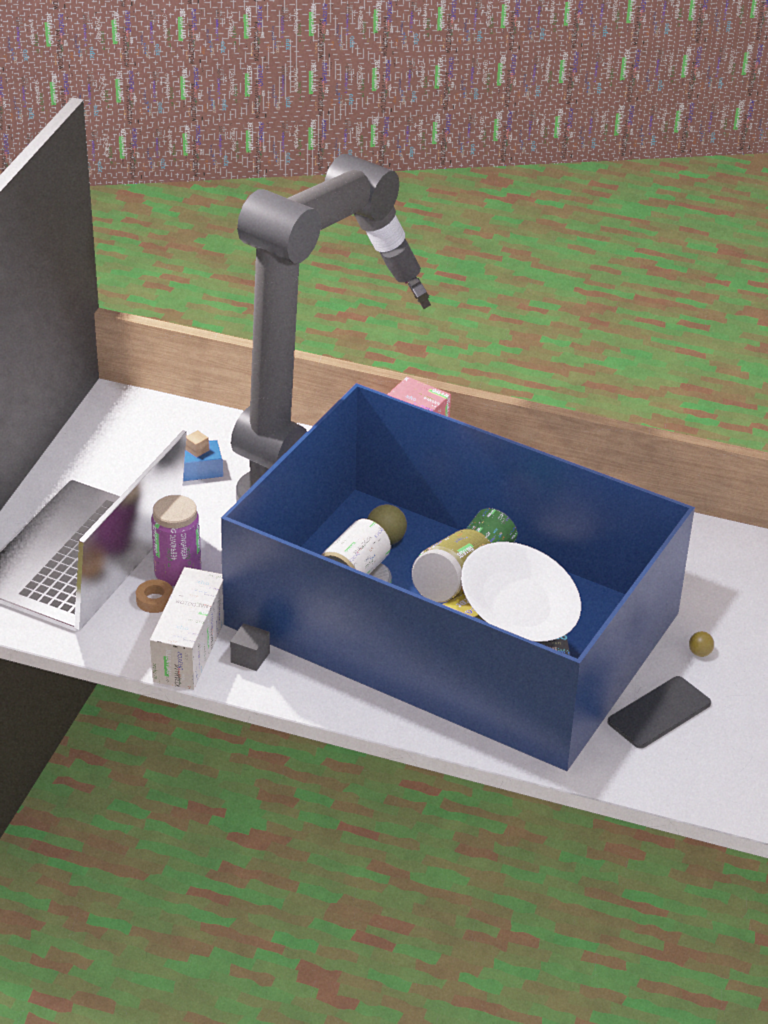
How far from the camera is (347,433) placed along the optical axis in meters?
3.465

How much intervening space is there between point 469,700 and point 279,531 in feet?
1.495

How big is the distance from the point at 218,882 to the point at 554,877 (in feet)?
1.979

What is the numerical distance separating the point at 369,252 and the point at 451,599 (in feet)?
7.668

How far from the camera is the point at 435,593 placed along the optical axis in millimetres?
3156

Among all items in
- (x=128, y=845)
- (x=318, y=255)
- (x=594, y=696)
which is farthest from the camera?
(x=318, y=255)

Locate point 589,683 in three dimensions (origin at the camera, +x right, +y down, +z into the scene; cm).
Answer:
(29.5, 24.6, 303.2)

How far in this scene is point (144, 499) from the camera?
3319mm

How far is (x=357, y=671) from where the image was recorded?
3209mm

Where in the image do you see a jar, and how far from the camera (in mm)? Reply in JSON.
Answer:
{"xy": [445, 565], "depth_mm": 3137}

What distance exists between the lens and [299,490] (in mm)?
3375

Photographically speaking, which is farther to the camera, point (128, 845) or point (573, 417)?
point (128, 845)

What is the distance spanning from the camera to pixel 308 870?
3.801m

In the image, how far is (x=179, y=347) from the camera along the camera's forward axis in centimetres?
369.6

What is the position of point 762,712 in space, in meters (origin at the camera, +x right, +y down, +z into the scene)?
(0.572, 0.303, 3.195)

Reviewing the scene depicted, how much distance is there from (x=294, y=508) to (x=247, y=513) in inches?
6.33

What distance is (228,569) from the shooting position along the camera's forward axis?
323.1 cm

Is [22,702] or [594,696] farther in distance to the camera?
[22,702]
